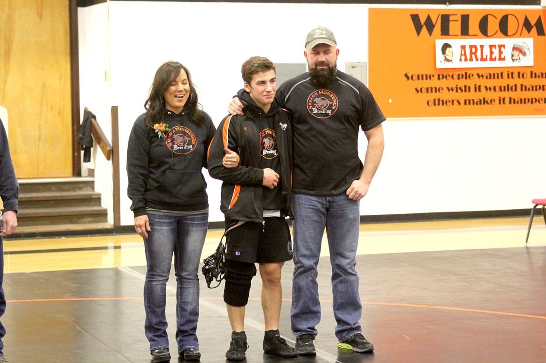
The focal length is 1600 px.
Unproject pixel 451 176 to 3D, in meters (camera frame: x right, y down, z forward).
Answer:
(2.27, -0.07, 20.39)

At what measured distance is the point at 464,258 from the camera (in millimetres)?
14352

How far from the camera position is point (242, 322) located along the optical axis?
8039mm

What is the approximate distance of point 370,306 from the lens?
1049cm

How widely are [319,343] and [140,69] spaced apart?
9.98 meters

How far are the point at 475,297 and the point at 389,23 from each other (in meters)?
9.17

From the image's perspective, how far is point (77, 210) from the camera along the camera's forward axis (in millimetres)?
18687

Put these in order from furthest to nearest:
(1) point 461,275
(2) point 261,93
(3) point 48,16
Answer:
(3) point 48,16 → (1) point 461,275 → (2) point 261,93

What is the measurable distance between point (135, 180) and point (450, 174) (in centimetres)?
1281

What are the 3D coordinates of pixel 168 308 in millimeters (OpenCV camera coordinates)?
(-683, 835, 10492)

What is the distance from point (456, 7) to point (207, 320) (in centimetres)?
1106

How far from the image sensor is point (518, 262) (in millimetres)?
13883

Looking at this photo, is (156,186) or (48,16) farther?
(48,16)

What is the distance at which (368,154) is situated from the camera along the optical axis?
329 inches

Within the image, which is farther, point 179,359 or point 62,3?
point 62,3

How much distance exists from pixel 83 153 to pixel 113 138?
2.02 meters

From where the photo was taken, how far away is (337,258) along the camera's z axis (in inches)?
328

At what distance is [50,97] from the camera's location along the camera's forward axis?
19.7 m

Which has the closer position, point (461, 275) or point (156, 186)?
point (156, 186)

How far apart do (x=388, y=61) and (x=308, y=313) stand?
11.8 m

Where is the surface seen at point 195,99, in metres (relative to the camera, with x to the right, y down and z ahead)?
(-0.40, -0.42, 8.19)

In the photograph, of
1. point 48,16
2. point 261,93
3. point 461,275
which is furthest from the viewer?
point 48,16

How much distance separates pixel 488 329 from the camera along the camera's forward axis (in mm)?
9148
